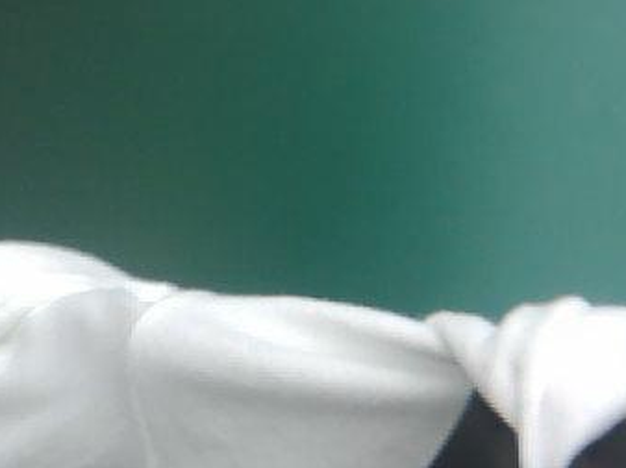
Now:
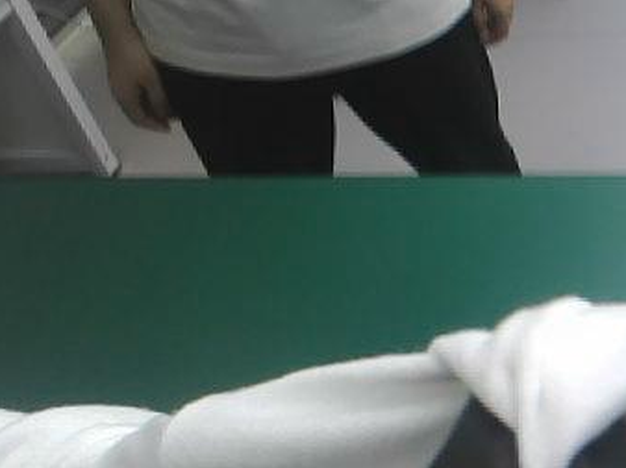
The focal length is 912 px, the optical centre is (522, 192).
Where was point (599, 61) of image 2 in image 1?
out of view
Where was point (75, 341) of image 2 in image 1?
out of view
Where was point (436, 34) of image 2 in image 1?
out of view
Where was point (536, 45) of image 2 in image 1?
out of view
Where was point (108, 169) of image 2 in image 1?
out of view
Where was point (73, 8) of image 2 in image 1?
out of view
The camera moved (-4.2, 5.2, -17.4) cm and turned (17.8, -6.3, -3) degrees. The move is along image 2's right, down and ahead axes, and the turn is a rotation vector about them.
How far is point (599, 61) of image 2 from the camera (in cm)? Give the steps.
Same point in image 1: out of view, so can't triangulate
Depth ~ 246.2 cm
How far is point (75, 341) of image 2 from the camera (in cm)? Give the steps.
Same point in image 1: out of view, so can't triangulate
Depth ~ 80.4 cm
